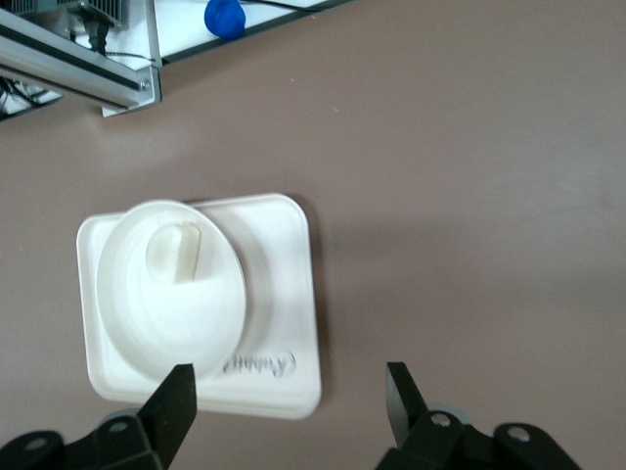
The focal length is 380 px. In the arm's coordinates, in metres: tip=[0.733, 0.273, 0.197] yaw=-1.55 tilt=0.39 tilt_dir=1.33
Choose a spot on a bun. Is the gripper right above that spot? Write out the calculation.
Bun: pixel (175, 252)
Going straight down, the gripper lands at: (381, 296)
Error right in the picture ≈ -0.194 m
Error up in the picture ≈ 0.043 m
Picture right, in the arm's axes = (cos(yaw), sin(yaw)) = (cos(-1.55), sin(-1.55)) = (0.021, -1.000)
Picture up, in the arm's axes = (-sin(yaw), cos(yaw)) = (1.000, 0.021)
Move = error right × picture right + error up × picture up = -0.194 × (0.021, -1.000) + 0.043 × (1.000, 0.021) = (0.039, 0.195) m
Goal = tip + move = (0.733, 0.273) + (0.039, 0.195) = (0.772, 0.468) m
Distance to move = √(0.039² + 0.195²) = 0.199 m
Lined up (within 0.02 m)? 0.199 ≥ 0.02, so no
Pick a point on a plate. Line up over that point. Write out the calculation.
Plate: pixel (172, 305)
Going straight down, the gripper lands at: (381, 296)
Error right in the picture ≈ -0.235 m
Error up in the picture ≈ -0.020 m
Picture right, in the arm's axes = (cos(yaw), sin(yaw)) = (cos(-1.55), sin(-1.55)) = (0.021, -1.000)
Picture up, in the arm's axes = (-sin(yaw), cos(yaw)) = (1.000, 0.021)
Move = error right × picture right + error up × picture up = -0.235 × (0.021, -1.000) + (-0.020) × (1.000, 0.021) = (-0.025, 0.235) m
Goal = tip + move = (0.733, 0.273) + (-0.025, 0.235) = (0.708, 0.508) m
Distance to move = √((-0.025)² + 0.235²) = 0.236 m
Lined up already (within 0.02 m)? 0.236 ≥ 0.02, so no
